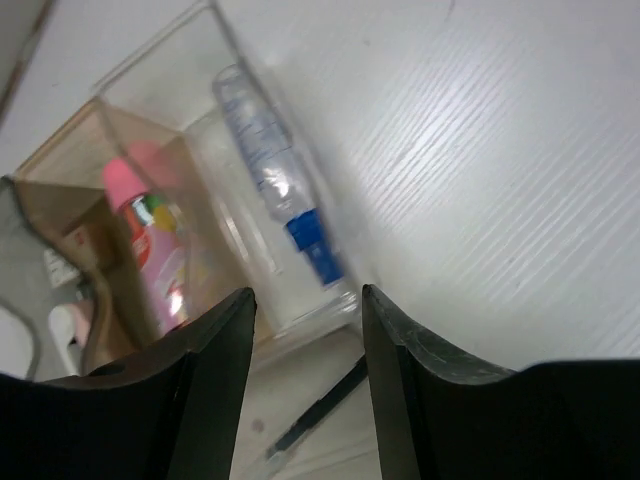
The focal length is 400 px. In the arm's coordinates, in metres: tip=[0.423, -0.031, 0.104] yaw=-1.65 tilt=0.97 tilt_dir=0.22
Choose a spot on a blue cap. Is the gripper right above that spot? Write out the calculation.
Blue cap: pixel (305, 229)
Where the gripper would land: (370, 280)
Offset right in the picture ≈ -0.024 m
Offset up in the picture ≈ 0.027 m
Picture right, in the arm's axes = (cos(yaw), sin(yaw)) = (cos(-1.65), sin(-1.65)) = (-0.079, -0.997)
Picture up, in the arm's axes = (-sin(yaw), cos(yaw)) = (0.997, -0.079)
Move = offset right × picture right + offset up × picture up = -0.024 × (-0.079, -0.997) + 0.027 × (0.997, -0.079) = (0.029, 0.022) m
Target = tip + move = (0.423, -0.031) + (0.029, 0.022) = (0.452, -0.009) m
Distance to move = √(0.029² + 0.022²) = 0.036 m
Lined up (within 0.02 m)? 0.036 ≥ 0.02, so no
